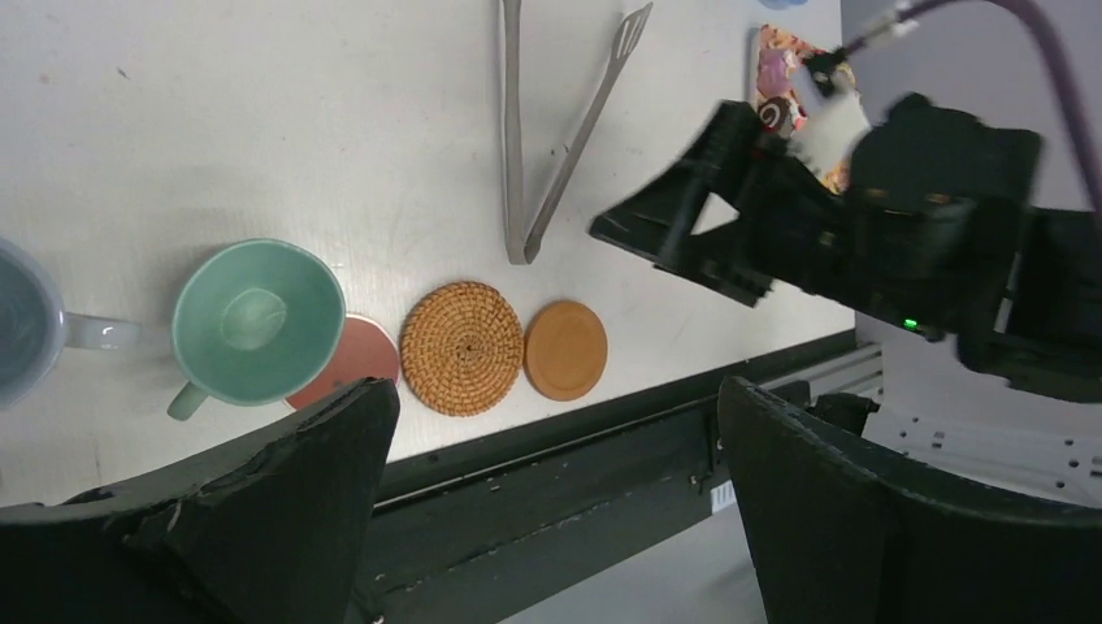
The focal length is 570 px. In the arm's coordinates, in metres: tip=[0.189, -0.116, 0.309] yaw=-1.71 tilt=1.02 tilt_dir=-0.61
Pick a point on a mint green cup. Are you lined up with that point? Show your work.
Mint green cup: pixel (256, 320)
Where the gripper would land if it went straight down: (324, 343)
Error right in the picture ~ -0.031 m
Error up in the picture ~ 0.014 m
Picture right, in the arm's axes = (cos(yaw), sin(yaw)) = (cos(-1.71), sin(-1.71)) = (-0.139, -0.990)
Picture up, in the arm's axes = (-sin(yaw), cos(yaw)) = (0.990, -0.139)
Move = error right * picture right + error up * picture up = -0.031 * (-0.139, -0.990) + 0.014 * (0.990, -0.139) = (0.018, 0.029) m
Target = tip + move = (0.189, -0.116) + (0.018, 0.029) = (0.207, -0.087) m
Length of the move = sqrt(0.018**2 + 0.029**2) = 0.034 m
Lined up (within 0.02 m)? 0.034 >= 0.02, so no
